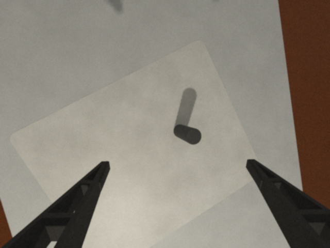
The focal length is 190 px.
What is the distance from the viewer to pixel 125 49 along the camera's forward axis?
33.1 centimetres

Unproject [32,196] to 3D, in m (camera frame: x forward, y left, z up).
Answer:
(0.320, 0.219, -0.120)

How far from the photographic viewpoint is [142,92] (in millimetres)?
341

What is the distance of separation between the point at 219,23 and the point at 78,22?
0.247m

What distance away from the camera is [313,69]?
1.289 metres

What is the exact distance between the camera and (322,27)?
4.198 ft

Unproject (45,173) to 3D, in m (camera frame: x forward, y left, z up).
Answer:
(0.320, 0.199, -0.082)

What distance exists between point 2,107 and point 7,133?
0.132 ft

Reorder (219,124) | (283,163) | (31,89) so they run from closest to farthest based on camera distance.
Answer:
(31,89), (219,124), (283,163)

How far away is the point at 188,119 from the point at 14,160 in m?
0.298

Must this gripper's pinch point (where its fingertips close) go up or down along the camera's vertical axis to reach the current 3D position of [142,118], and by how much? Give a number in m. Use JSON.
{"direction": "up", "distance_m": 0.041}

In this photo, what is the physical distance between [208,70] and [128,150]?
20.9cm

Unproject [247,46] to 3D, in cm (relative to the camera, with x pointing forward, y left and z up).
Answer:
(37.5, -16.0, 14.9)

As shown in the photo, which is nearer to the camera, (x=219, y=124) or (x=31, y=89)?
(x=31, y=89)

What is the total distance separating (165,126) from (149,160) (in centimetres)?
6.9

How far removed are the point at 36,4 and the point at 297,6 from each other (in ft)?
4.939

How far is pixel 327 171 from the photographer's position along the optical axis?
1.374 metres

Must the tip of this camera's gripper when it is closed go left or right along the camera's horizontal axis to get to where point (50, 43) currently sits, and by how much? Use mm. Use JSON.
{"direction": "left", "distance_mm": 192}

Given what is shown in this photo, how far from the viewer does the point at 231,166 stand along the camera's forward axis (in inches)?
15.19

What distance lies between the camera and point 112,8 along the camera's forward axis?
0.323m

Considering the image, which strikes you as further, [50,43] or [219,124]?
[219,124]

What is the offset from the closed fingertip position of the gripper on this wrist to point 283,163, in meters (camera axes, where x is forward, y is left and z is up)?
(0.260, -0.240, -0.051)

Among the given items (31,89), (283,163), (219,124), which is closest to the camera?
(31,89)

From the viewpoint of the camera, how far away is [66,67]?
1.035 ft

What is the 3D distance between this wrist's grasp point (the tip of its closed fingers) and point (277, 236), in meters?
0.414

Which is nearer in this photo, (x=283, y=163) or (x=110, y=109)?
(x=110, y=109)

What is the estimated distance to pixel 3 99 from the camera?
11.87 inches
